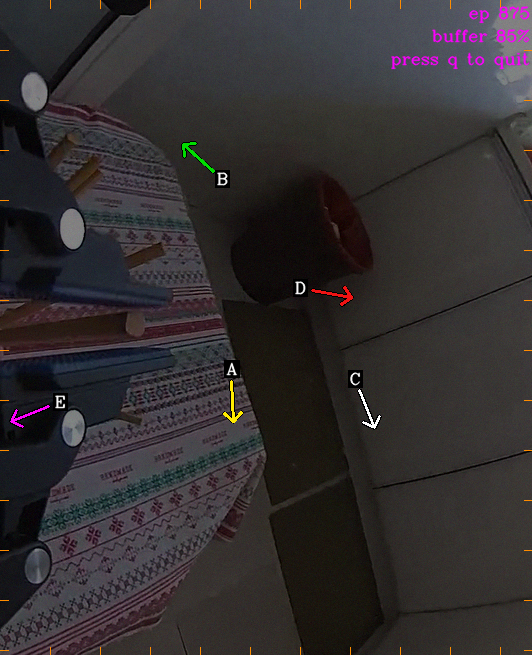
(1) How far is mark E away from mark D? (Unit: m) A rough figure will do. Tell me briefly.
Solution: Somewhere around 1.20m.
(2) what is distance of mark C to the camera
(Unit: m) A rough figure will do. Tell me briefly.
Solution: About 1.16m.
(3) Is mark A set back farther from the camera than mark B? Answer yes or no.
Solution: No.
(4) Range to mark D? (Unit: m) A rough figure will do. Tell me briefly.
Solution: About 1.23m.
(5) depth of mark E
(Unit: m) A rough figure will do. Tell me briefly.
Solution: Estimated at 0.07m.
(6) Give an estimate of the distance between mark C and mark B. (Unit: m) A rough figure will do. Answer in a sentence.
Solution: My estimate is 0.85m.
